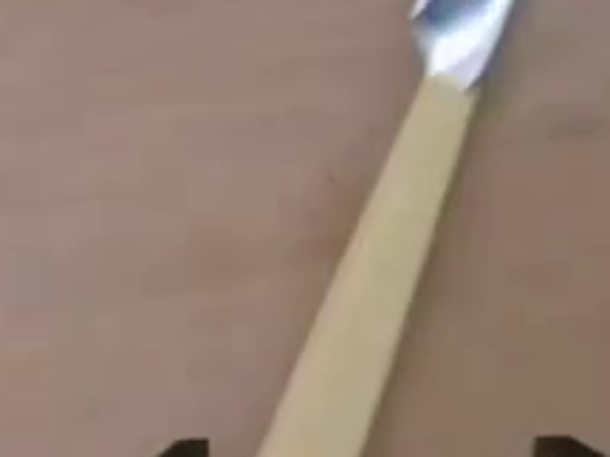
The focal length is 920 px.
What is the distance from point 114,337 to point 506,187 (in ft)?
0.288

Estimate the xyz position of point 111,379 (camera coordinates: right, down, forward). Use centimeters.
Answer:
(-4.2, 3.3, 19.8)

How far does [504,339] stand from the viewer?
0.179m

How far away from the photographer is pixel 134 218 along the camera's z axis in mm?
192

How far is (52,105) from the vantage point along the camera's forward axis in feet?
0.635

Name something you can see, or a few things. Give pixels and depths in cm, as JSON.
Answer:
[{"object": "yellow-handled knife", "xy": [354, 342], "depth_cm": 17.6}]

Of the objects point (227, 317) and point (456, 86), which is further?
point (227, 317)

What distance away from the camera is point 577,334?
0.176 m

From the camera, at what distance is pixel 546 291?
0.177 metres

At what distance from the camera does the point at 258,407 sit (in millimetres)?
192

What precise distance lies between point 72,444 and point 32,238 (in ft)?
0.154

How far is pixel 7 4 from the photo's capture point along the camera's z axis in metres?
0.193

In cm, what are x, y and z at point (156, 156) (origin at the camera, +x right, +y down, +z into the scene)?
(-3.0, -1.4, 19.0)

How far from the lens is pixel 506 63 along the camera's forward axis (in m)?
0.174

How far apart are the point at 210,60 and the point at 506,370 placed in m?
0.085

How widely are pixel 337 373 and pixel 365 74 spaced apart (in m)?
0.058
